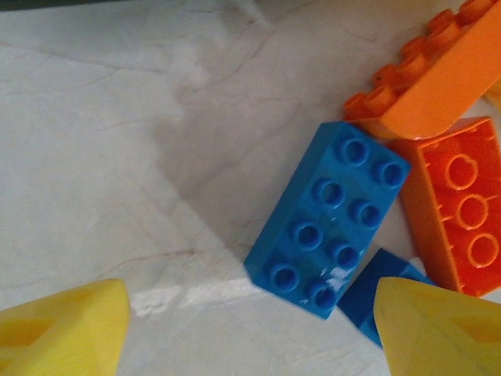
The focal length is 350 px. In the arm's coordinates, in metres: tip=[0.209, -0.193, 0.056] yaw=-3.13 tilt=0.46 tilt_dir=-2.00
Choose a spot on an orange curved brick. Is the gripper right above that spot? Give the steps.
Orange curved brick: pixel (443, 64)
Spot straight below the gripper: (228, 253)
Offset right in the picture: about 0.064 m
Offset up in the picture: about 0.066 m
Picture right, in the arm's axes = (cos(yaw), sin(yaw)) = (cos(-3.13), sin(-3.13)) = (-1.000, -0.012)
Picture up, in the arm's axes = (-sin(yaw), cos(yaw)) = (0.012, -1.000)
Move = offset right * picture right + offset up * picture up = 0.064 * (-1.000, -0.012) + 0.066 * (0.012, -1.000) = (-0.063, -0.067) m
New position = tip + move = (0.209, -0.193) + (-0.063, -0.067) = (0.146, -0.260) m
Length of the move = sqrt((-0.063)^2 + (-0.067)^2) = 0.092 m
Lined up (within 0.02 m)? 0.092 >= 0.02, so no
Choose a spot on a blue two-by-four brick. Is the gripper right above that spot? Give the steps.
Blue two-by-four brick: pixel (328, 218)
Spot straight below the gripper: (228, 253)
Offset right in the picture: about 0.031 m
Offset up in the picture: about 0.017 m
Picture right, in the arm's axes = (cos(yaw), sin(yaw)) = (cos(-3.13), sin(-3.13)) = (-1.000, -0.012)
Picture up, in the arm's axes = (-sin(yaw), cos(yaw)) = (0.012, -1.000)
Move = offset right * picture right + offset up * picture up = 0.031 * (-1.000, -0.012) + 0.017 * (0.012, -1.000) = (-0.031, -0.017) m
New position = tip + move = (0.209, -0.193) + (-0.031, -0.017) = (0.178, -0.210) m
Length of the move = sqrt((-0.031)^2 + (-0.017)^2) = 0.035 m
Lined up (within 0.02 m)? 0.035 >= 0.02, so no
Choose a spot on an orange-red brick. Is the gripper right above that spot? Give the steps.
Orange-red brick: pixel (464, 205)
Spot straight below the gripper: (228, 253)
Offset right in the picture: about 0.087 m
Offset up in the picture: about 0.019 m
Picture right, in the arm's axes = (cos(yaw), sin(yaw)) = (cos(-3.13), sin(-3.13)) = (-1.000, -0.012)
Picture up, in the arm's axes = (-sin(yaw), cos(yaw)) = (0.012, -1.000)
Move = offset right * picture right + offset up * picture up = 0.087 * (-1.000, -0.012) + 0.019 * (0.012, -1.000) = (-0.087, -0.020) m
New position = tip + move = (0.209, -0.193) + (-0.087, -0.020) = (0.122, -0.213) m
Length of the move = sqrt((-0.087)^2 + (-0.020)^2) = 0.089 m
Lined up (within 0.02 m)? 0.089 >= 0.02, so no
